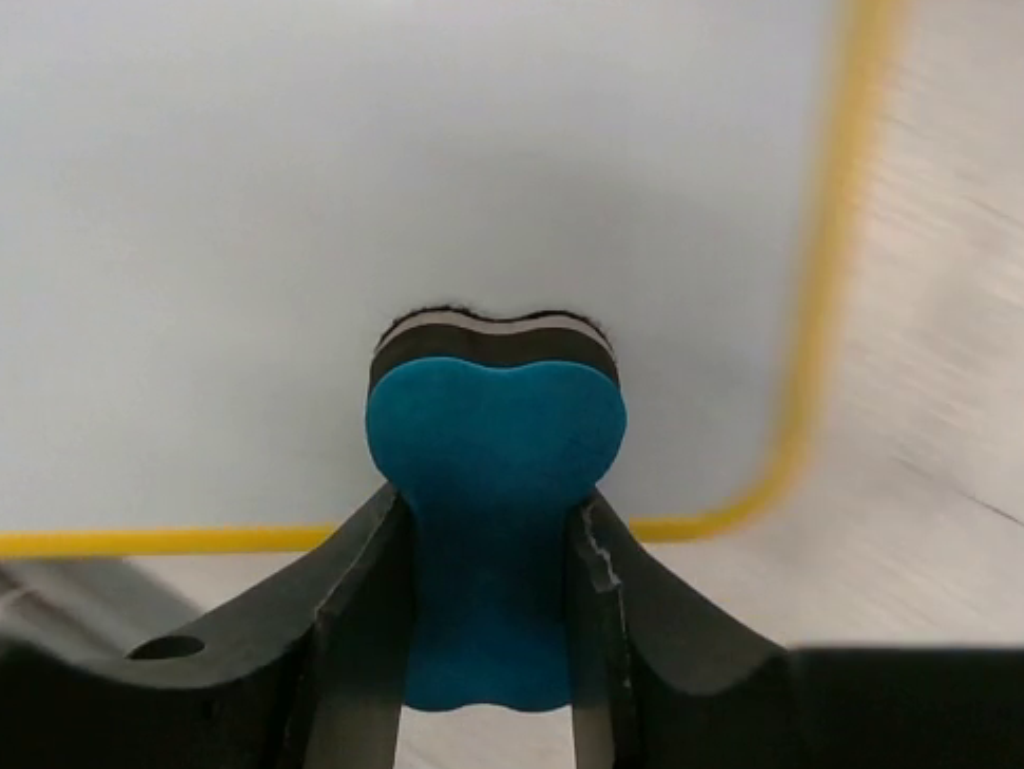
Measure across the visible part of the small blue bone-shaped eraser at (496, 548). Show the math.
True size ≈ 6.2 cm
Edge pixels: (496, 317), (496, 704)
Size in the image = 704 − 317 = 387 px
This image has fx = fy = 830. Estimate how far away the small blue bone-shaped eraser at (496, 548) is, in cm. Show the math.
Depth = focal length × true size / size in the image = 830 × 6.2 / 387 = 13.3 cm
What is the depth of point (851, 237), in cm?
20.6
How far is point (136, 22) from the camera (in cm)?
24.7
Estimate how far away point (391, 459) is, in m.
0.123
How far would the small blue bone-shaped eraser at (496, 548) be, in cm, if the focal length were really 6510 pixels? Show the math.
Depth = focal length × true size / size in the image = 6510 × 6.2 / 387 = 104.3 cm
